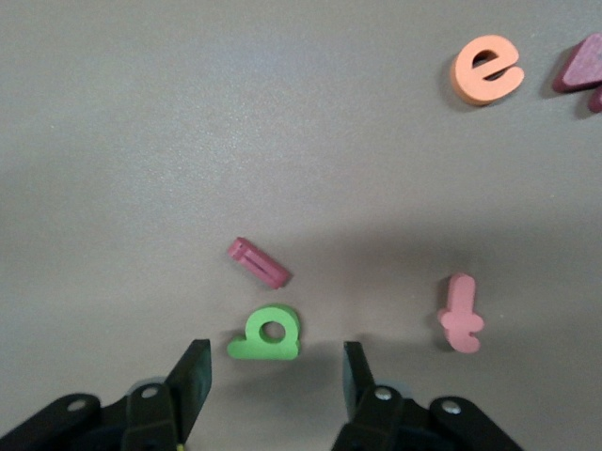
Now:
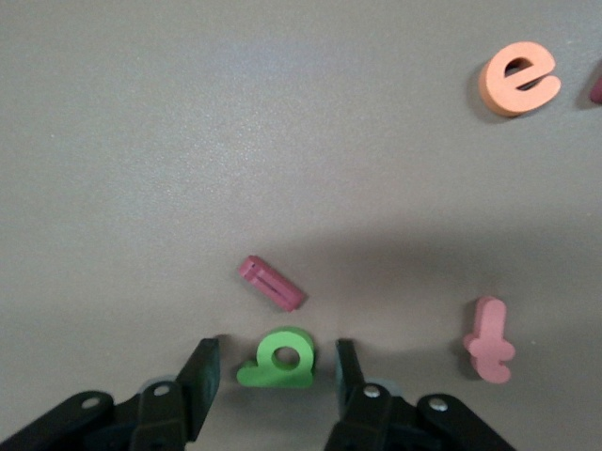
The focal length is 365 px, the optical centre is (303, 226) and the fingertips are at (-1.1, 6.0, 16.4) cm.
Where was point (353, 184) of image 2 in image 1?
[334, 170]
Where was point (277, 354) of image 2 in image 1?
[264, 328]
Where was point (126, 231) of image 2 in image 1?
[123, 216]
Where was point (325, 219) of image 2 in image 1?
[309, 203]
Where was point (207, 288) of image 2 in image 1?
[199, 269]
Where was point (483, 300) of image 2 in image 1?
[455, 276]
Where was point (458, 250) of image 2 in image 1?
[432, 231]
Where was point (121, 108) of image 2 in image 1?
[117, 100]
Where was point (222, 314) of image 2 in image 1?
[213, 292]
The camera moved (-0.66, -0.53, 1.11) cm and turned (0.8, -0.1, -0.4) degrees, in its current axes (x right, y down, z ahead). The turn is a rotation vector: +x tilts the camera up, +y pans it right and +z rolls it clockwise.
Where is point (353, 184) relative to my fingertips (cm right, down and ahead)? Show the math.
In image 1: (334, 170)
Lens distortion: small
Without the rotation = (334, 170) rotated by (-0.8, 0.1, 0.4) degrees = (335, 175)
Shift in x = 335 - 353 = -18 px
Pixels from centre = 335 - 303 = 32 px
Depth = (focal length × move right - pixels from centre × move ahead) / shift = (365 × (-0.66) - 32 × 1.11) / (-18) = (-240.9 - 35.52) / (-18) = -276.42 / (-18) = 15.4 cm
Right of the camera = (x - centre x) × depth / focal length = (353 - 303) × 15.4 / 365 = 2.1 cm
Down from the camera = (y - centre y) × depth / focal length = (184 - 226) × 15.4 / 365 = -1.8 cm
From the fingertips = (right, down, depth) - fingertips = (2.1, -1.8, 15.4) - (-1.1, 6.0, 16.4) = (3.2, -7.8, -1.0) cm
If I closed now, would that point be between the fingertips? no
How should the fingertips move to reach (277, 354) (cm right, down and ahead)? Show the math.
In image 1: (264, 328)
Lens distortion: small
Without the rotation = (264, 328) rotated by (-0.8, 0.1, 0.4) degrees = (264, 333)
Shift in y = 333 - 354 = -21 px
Pixels from centre = 333 - 226 = 107 px
Depth = (focal length × move down - pixels from centre × move ahead) / shift = (365 × (-0.53) - 107 × 1.11) / (-21) = (-193.45 - 118.77) / (-21) = -312.22 / (-21) = 14.9 cm
Right of the camera = (x - centre x) × depth / focal length = (277 - 303) × 14.9 / 365 = -1.1 cm
Down from the camera = (y - centre y) × depth / focal length = (354 - 226) × 14.9 / 365 = 5.2 cm
From the fingertips = (right, down, depth) - fingertips = (-1.1, 5.2, 14.9) - (-1.1, 6.0, 16.4) = (0.0, -0.8, -1.5) cm
If I closed now, would that point be between the fingertips? yes
